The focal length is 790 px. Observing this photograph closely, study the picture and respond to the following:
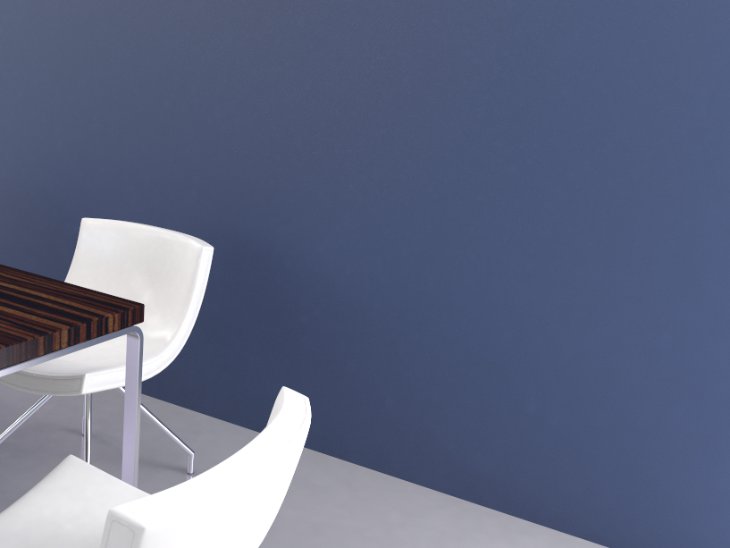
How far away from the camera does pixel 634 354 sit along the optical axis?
2379 millimetres

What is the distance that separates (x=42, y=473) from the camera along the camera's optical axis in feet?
8.58

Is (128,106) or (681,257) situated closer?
(681,257)

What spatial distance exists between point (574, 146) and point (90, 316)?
1441 mm

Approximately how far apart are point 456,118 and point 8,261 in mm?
2128

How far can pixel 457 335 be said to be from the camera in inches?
103

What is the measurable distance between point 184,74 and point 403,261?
1.07 m

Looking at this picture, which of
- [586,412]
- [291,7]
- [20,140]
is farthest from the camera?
[20,140]

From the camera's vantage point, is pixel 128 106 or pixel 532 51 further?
pixel 128 106

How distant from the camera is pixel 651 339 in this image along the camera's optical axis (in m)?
2.35

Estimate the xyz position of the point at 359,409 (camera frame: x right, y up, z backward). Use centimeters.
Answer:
(-2, -49, -285)

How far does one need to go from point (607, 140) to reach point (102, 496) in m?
1.65

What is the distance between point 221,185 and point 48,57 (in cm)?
93

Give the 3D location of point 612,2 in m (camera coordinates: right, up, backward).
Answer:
(0.70, 0.77, -2.24)

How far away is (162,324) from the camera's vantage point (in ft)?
8.29

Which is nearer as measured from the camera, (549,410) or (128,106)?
(549,410)

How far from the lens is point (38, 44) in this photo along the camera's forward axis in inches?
126

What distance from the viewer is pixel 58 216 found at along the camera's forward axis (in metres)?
3.32

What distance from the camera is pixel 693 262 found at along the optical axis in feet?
7.42

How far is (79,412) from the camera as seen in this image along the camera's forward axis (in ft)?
10.1

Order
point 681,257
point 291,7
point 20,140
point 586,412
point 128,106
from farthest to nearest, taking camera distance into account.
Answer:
1. point 20,140
2. point 128,106
3. point 291,7
4. point 586,412
5. point 681,257

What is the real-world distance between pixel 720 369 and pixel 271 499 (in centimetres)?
158

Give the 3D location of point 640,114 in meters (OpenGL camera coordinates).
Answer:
(0.79, 0.46, -2.26)
